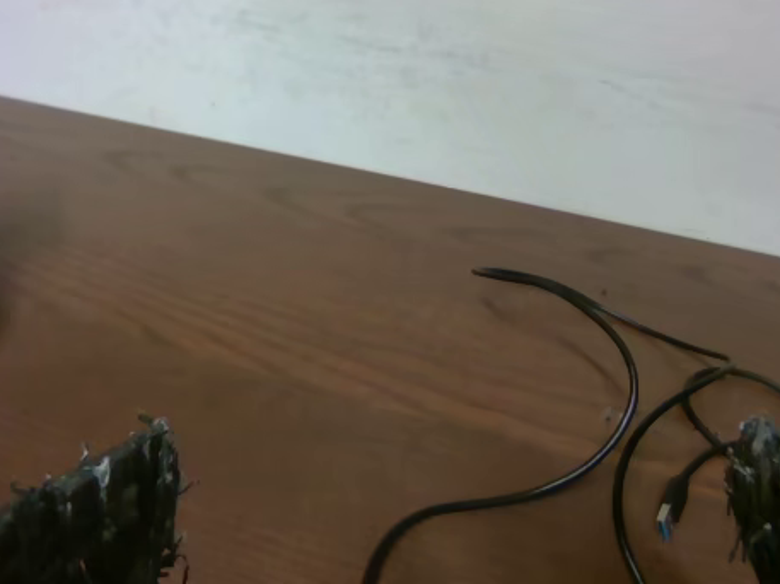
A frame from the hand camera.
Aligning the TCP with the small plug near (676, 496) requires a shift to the right.
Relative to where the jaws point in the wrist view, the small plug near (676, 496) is 16.0cm down.
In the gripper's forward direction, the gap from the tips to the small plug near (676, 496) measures 14.9cm.
